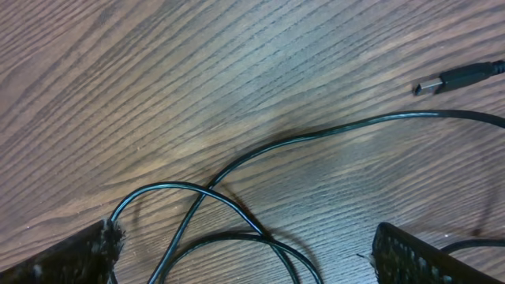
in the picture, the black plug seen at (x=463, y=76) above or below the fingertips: Above.
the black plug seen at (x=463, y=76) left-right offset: 136 millimetres right.
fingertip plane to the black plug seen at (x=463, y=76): 94 millimetres.
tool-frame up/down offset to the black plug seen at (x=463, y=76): 41 millimetres up.
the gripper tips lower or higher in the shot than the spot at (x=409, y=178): Lower.
